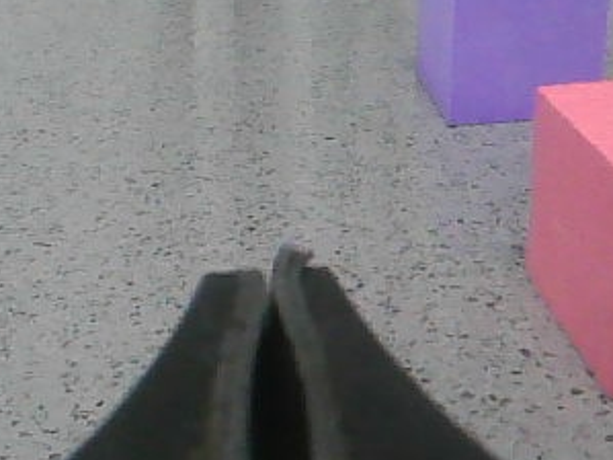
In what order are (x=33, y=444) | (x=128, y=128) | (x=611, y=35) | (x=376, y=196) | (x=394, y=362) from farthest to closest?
(x=611, y=35) > (x=128, y=128) > (x=376, y=196) > (x=33, y=444) > (x=394, y=362)

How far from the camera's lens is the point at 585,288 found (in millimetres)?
257

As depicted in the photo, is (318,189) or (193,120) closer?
(318,189)

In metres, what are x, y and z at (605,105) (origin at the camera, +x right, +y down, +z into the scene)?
(0.077, -0.032, 0.260)

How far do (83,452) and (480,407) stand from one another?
182 mm

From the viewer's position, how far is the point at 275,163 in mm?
372

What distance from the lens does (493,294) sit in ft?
0.956

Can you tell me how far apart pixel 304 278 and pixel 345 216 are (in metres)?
0.219

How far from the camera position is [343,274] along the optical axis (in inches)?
11.97

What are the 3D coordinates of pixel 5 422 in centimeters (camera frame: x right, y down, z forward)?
(-7.3, 4.6, 24.9)

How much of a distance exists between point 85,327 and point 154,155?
115 millimetres

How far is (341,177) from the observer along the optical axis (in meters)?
0.360

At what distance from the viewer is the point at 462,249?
31.3 centimetres

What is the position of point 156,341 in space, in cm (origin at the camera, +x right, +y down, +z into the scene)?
(-4.1, 3.0, 27.7)

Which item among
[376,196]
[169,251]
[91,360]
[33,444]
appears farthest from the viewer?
[376,196]

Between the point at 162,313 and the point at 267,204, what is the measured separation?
7.0 centimetres

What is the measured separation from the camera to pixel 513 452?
0.236 meters

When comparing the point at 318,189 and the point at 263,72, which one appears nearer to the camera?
the point at 318,189

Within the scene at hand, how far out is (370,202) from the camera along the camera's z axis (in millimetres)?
342

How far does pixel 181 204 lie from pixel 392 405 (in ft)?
0.870

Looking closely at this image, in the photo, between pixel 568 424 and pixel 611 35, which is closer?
pixel 568 424

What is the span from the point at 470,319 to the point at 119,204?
13.2 cm

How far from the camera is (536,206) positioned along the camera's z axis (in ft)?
0.938
